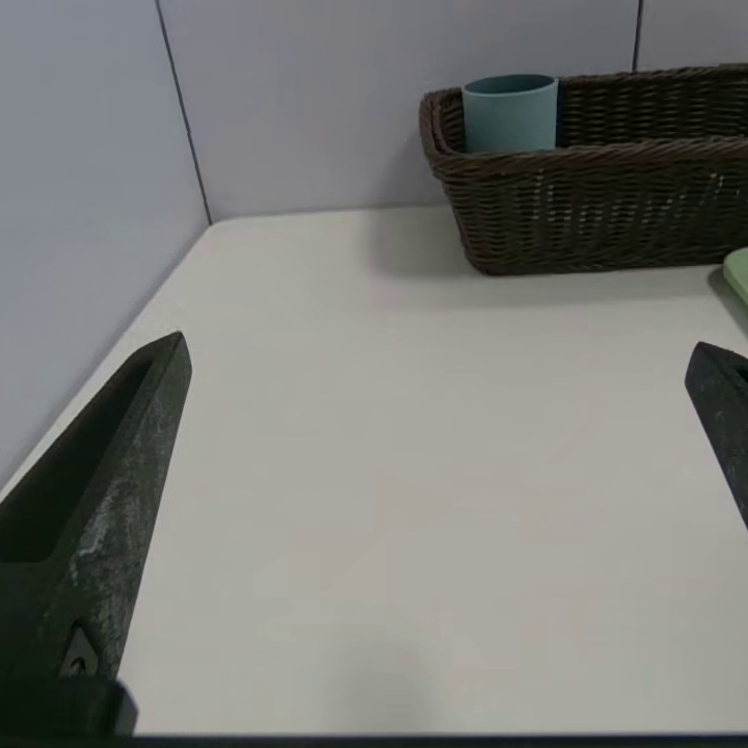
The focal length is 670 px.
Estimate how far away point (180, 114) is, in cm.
60.8
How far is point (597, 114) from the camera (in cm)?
56.6
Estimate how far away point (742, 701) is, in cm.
22.1
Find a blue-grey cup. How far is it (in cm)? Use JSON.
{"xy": [508, 102], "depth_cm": 47.5}
